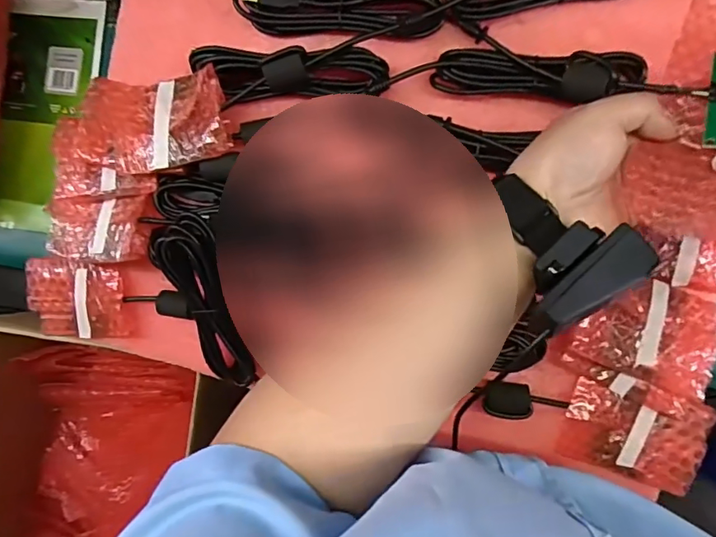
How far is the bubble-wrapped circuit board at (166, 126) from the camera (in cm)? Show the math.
Opposite edges: (80, 121), (224, 103)
Actual span ≈ 11.0 cm
Apparent span = √((224 - 80)² + (121 - 103)²) = 145 px
Focal length ≈ 520 px
Depth = focal length · actual span / apparent span = 520 · 11.0 / 145 = 39.4 cm
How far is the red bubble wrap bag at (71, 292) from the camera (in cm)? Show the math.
Opposite edges: (26, 297), (123, 297)
Actual span ≈ 8.3 cm
Apparent span = 123 - 26 = 97 px
Depth = focal length · actual span / apparent span = 520 · 8.3 / 97 = 44.5 cm
